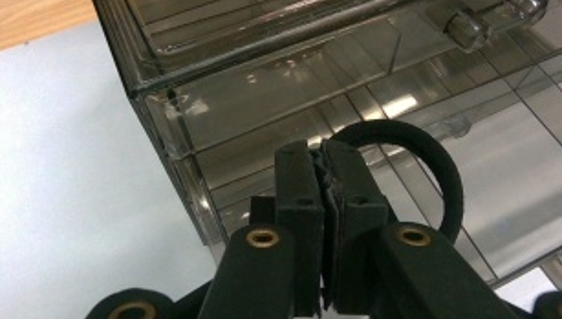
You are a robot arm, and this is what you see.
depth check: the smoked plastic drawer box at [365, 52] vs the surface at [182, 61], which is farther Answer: smoked plastic drawer box at [365, 52]
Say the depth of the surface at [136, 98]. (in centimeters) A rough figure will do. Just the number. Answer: 10
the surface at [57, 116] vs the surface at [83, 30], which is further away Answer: surface at [83, 30]
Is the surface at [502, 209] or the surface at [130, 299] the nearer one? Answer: surface at [130, 299]
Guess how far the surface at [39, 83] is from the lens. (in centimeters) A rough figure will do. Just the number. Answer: 24
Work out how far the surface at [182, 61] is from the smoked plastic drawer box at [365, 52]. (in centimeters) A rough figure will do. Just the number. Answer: 6
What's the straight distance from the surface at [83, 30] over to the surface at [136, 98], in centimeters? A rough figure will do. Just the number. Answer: 20
